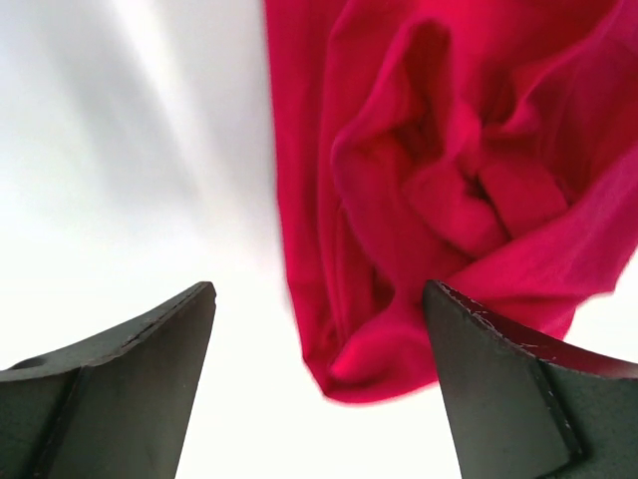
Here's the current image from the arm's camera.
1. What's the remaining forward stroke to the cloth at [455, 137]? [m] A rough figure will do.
0.05 m
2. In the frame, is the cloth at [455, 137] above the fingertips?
yes
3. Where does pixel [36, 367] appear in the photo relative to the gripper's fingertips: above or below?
below
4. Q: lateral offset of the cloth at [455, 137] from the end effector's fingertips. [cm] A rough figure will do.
5 cm right
